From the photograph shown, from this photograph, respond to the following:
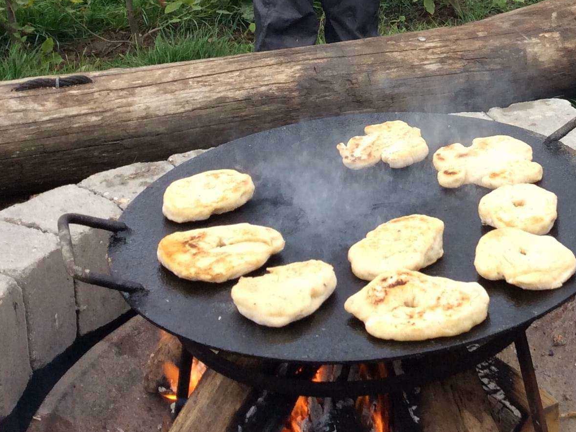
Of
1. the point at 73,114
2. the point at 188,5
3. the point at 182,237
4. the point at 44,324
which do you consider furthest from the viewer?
the point at 188,5

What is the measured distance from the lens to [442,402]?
85.8 inches

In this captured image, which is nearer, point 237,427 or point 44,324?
point 237,427

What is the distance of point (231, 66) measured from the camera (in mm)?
3761

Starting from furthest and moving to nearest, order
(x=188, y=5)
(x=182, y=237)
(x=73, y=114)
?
(x=188, y=5) > (x=73, y=114) > (x=182, y=237)

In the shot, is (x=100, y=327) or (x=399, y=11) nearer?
(x=100, y=327)

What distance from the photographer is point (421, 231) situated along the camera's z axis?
1.94 m

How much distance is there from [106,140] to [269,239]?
73.7 inches

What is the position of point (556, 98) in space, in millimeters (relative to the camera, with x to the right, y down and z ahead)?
(1428, -627, 3961)

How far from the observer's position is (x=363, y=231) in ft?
7.00

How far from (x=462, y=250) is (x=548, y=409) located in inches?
30.1

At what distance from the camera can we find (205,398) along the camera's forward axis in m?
2.24

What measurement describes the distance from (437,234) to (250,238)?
1.62ft

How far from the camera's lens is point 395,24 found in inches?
232

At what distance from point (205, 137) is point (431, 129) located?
142 centimetres

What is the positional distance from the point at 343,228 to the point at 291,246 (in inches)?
6.5

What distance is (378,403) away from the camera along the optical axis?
2.28 m

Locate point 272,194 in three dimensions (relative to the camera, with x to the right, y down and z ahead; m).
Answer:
(-0.05, -0.07, 2.36)

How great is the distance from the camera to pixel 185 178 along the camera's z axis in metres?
2.36

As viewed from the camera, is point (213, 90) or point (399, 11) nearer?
point (213, 90)

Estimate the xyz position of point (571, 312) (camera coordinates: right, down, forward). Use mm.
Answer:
(1102, 375, 2896)

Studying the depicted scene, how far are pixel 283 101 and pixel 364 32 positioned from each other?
4.86ft

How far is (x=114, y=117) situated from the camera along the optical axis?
3641 millimetres
